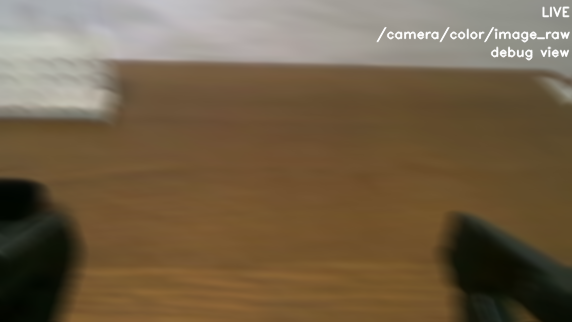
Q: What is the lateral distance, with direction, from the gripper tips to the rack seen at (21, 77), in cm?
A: It's 29 centimeters to the left.
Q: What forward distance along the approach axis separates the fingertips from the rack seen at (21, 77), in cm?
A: 30 centimeters.
